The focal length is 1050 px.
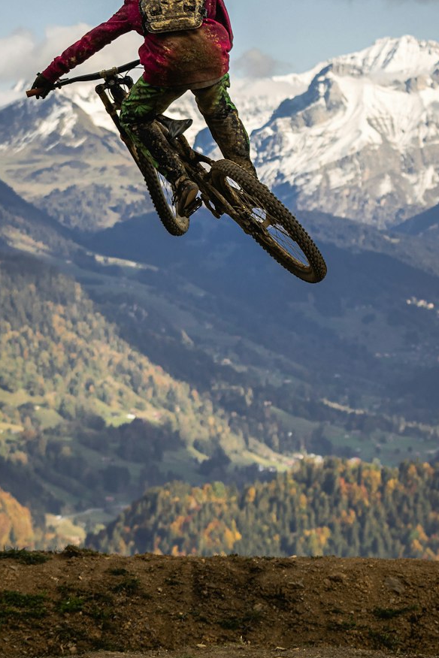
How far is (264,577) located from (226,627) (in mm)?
1570

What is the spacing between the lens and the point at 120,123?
16.4 metres

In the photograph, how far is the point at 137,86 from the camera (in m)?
15.6

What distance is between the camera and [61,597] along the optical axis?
56.7ft

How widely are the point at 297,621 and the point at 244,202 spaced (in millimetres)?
7003

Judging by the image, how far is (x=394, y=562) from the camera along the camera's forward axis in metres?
19.6

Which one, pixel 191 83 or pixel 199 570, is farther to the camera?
pixel 199 570

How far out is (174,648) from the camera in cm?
1664

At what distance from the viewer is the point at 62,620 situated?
16.7 m

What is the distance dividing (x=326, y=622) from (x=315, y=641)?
556 mm

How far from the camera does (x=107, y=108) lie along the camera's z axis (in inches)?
681

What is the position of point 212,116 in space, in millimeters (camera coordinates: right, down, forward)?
(-112, -3309, 16174)

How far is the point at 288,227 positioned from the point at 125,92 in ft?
13.7

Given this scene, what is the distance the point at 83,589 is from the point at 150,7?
31.0 ft

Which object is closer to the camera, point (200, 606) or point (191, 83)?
point (191, 83)

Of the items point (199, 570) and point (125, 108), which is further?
point (199, 570)

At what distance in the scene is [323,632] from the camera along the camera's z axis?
17.2 m

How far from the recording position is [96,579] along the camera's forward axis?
59.2 ft

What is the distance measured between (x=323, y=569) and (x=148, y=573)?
3.10 meters

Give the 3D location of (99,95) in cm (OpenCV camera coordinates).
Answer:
(-194, -378, 1680)

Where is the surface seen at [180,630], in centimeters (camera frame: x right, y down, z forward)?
(-64, 485, 1710)
